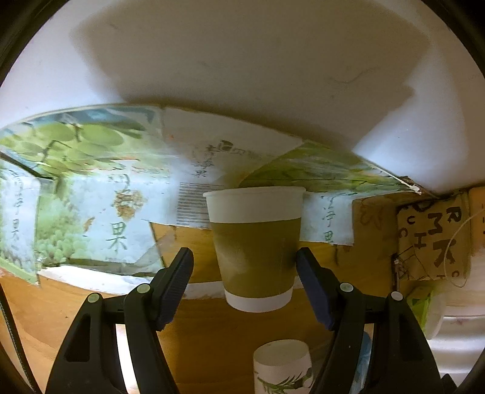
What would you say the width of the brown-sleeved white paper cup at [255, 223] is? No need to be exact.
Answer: 5 cm
